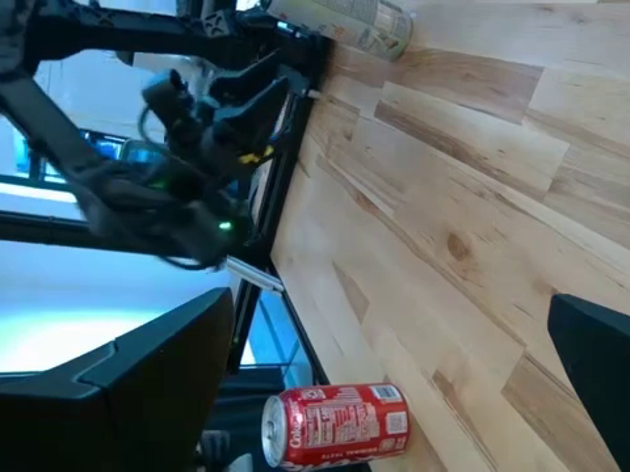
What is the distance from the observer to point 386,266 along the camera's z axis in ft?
1.492

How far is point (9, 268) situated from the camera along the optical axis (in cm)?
308.7

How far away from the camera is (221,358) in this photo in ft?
0.325

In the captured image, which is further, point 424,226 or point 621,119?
point 424,226

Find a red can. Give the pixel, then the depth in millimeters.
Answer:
[332,422], 348 millimeters

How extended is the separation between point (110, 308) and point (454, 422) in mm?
3361

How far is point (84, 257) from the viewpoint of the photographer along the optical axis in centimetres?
325.0

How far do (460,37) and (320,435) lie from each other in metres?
0.375

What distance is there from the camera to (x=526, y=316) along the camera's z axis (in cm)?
28.1

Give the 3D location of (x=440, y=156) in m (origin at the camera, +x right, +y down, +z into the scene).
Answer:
(0.119, -0.075, 0.392)

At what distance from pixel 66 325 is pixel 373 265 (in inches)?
126.22

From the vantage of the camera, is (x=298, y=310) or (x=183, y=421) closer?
(x=183, y=421)

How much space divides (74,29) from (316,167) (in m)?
0.349

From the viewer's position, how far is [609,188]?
0.238 metres

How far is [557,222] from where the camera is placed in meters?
0.268

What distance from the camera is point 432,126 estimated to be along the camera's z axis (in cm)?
40.8

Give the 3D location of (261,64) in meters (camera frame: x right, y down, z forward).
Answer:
(-0.059, -0.195, 0.492)

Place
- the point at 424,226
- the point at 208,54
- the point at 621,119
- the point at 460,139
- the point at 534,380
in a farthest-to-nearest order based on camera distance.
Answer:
1. the point at 208,54
2. the point at 424,226
3. the point at 460,139
4. the point at 534,380
5. the point at 621,119
